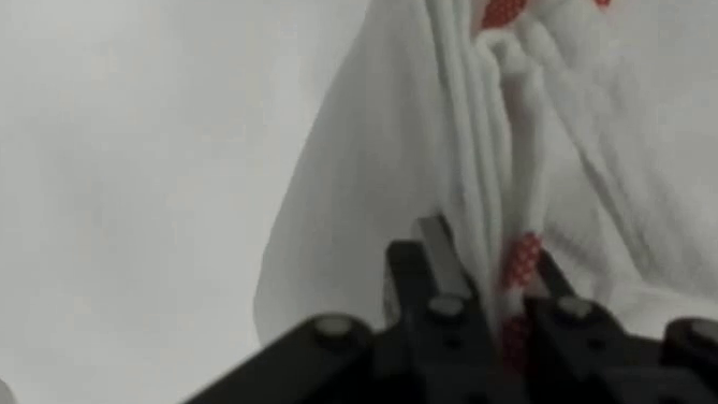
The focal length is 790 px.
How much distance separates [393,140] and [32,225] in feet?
1.382

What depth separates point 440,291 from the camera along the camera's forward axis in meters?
0.140

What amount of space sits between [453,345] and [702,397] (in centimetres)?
3.4

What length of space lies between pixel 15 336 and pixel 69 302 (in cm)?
6.0

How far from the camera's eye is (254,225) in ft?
1.732

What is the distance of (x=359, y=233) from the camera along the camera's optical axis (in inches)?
7.07

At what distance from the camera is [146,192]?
1.678 feet

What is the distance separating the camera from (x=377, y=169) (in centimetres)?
17.5

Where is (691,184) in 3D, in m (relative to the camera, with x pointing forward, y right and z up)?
(0.172, 0.071, 0.004)

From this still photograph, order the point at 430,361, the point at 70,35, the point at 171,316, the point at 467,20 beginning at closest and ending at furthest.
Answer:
1. the point at 430,361
2. the point at 467,20
3. the point at 70,35
4. the point at 171,316

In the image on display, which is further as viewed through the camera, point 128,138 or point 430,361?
point 128,138

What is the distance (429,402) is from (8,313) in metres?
0.545

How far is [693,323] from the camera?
129mm

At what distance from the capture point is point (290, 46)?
453mm

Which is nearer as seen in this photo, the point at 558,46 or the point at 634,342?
the point at 634,342

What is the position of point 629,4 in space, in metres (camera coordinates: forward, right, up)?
(0.171, 0.057, 0.042)

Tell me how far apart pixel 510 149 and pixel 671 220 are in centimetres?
3.9

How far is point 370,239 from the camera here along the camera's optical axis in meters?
0.178

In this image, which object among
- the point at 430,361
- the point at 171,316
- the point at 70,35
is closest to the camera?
the point at 430,361

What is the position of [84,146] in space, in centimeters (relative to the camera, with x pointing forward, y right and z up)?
(49.0, -17.4, 3.5)

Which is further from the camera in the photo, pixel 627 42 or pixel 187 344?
pixel 187 344

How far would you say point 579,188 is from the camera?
0.553ft
